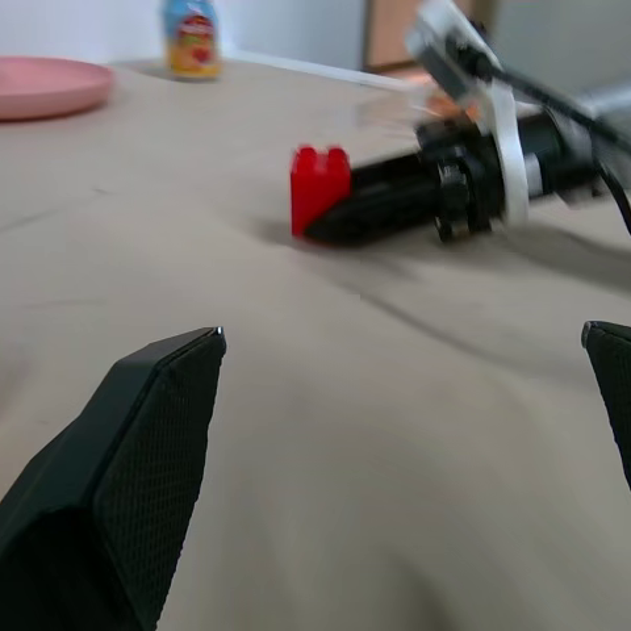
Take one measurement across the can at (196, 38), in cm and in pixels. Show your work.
Actual span: about 6.0 cm
Edge pixels: (166, 40), (217, 37)
Apparent span = sqrt((217 - 166)^2 + (40 - 37)^2) = 51 px
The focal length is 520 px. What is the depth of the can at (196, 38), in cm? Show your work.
Depth = focal length * actual span / apparent span = 520 * 6.0 / 51 = 61.2 cm
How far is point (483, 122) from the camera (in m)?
0.264
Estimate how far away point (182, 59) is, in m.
0.615
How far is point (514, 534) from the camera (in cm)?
14.5
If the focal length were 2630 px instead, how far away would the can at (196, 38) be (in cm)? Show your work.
Depth = focal length * actual span / apparent span = 2630 * 6.0 / 51 = 309.4 cm
